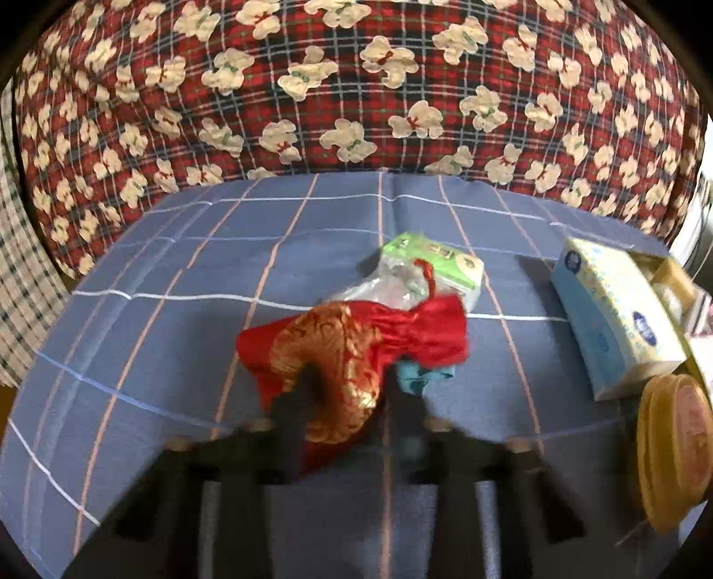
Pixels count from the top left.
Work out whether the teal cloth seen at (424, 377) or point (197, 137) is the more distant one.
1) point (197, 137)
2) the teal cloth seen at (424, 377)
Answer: 1)
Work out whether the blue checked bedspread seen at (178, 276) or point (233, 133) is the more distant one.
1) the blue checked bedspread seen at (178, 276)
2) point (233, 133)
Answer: 2)
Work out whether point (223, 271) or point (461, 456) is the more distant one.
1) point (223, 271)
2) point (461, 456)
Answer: 1)
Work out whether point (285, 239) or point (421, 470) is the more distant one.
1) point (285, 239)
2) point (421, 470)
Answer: 1)
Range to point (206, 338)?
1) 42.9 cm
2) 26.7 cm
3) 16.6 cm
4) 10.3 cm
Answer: 3)
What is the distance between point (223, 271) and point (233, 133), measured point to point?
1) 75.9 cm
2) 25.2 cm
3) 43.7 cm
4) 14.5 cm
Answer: 2)
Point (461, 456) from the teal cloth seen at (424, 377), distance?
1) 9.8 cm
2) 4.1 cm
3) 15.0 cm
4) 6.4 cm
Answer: 4)
